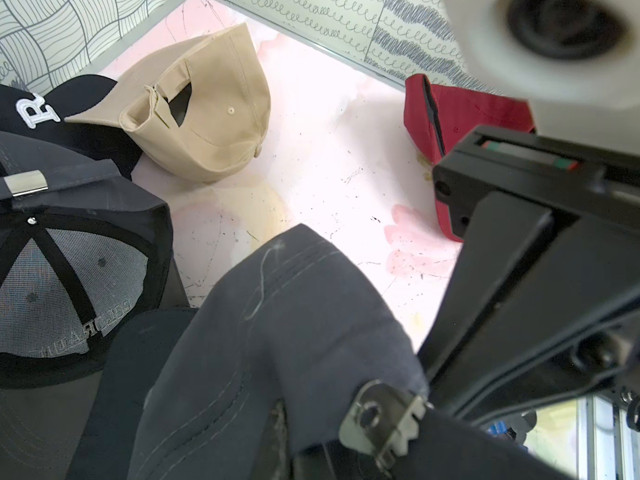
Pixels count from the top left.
- measured distance pixel <94, 85> to the beige cap at <198, 108>: 6 inches
- 3D dist pixel <200, 214> to pixel <608, 468>: 20 inches
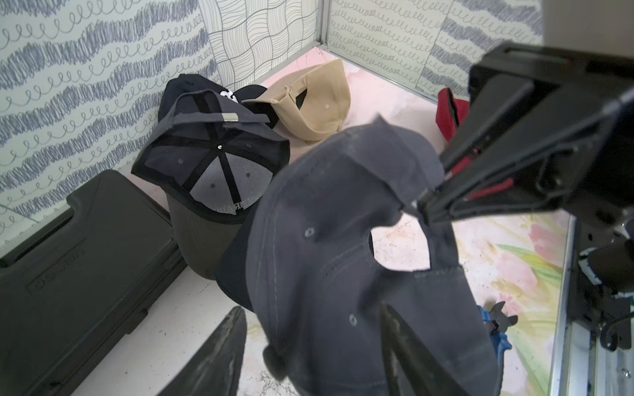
- measured distance the upturned cap at <213, 160> to the black case at <79, 247>: 8 inches
- 3D dist pixel <286, 160> to pixel <468, 194>: 11 inches
